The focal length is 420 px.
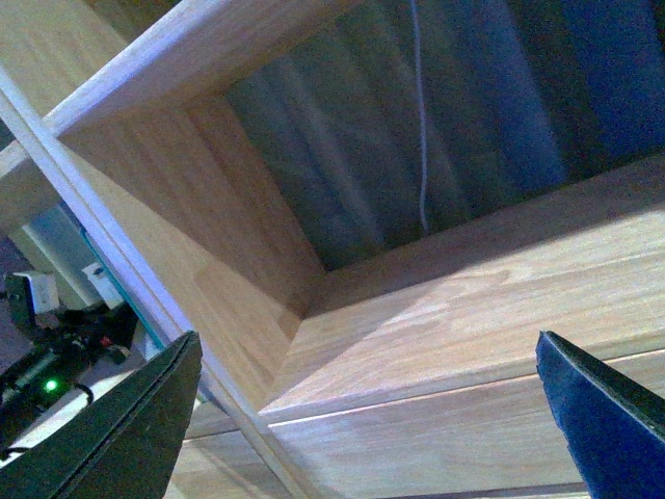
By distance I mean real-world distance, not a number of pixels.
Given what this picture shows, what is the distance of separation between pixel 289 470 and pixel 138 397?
45.6 centimetres

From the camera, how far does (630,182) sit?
1.549 feet

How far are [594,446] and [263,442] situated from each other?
43.4cm

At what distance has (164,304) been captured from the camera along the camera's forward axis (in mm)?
395

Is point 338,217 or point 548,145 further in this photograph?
point 338,217

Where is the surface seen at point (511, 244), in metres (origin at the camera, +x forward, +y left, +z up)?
(0.483, -0.210, 0.011)

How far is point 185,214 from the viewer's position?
44.6cm

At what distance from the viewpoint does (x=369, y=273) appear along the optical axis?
2.003 feet

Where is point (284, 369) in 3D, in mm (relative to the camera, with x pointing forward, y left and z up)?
(492, 57, -137)

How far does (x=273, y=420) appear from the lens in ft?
1.439

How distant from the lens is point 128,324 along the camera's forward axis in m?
0.506

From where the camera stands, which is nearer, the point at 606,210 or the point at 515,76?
the point at 606,210

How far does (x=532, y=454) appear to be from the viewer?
0.367m

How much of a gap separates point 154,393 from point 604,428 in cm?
8.6

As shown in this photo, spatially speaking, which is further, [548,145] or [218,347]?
[548,145]

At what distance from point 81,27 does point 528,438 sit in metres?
0.570

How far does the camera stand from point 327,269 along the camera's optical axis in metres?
0.707
